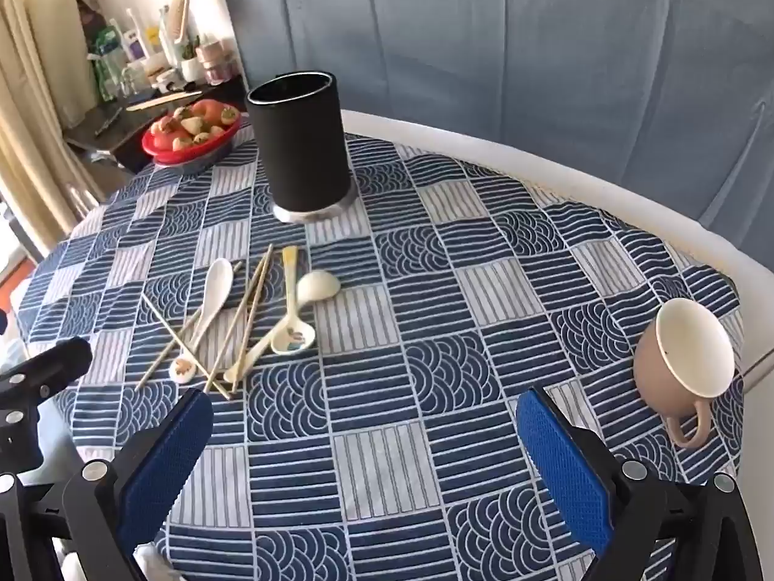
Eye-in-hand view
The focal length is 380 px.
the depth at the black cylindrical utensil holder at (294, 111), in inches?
It's 14.1 in away.
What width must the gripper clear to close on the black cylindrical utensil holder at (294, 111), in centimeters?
Looks like 10.0 cm.
